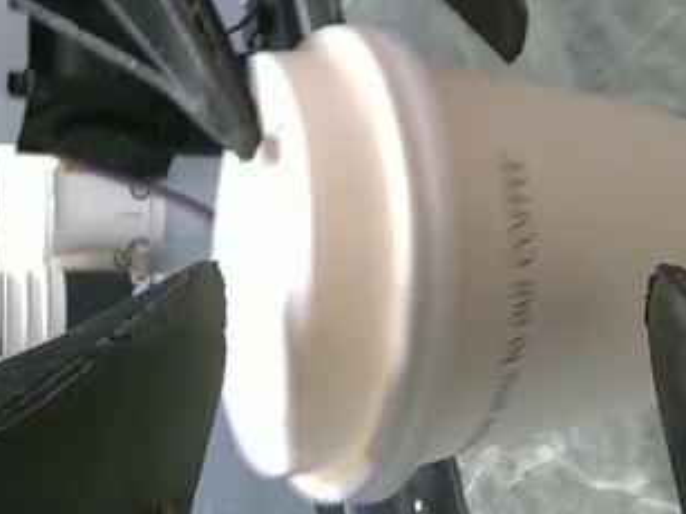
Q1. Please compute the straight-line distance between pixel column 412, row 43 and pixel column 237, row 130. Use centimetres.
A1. 23.2 centimetres

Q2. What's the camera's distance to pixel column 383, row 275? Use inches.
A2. 5.3 inches

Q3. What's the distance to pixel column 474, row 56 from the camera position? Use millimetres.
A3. 332 millimetres

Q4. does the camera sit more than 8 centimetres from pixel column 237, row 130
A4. yep

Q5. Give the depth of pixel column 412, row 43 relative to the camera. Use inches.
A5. 15.1 inches

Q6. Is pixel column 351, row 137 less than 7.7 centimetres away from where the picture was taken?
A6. nope

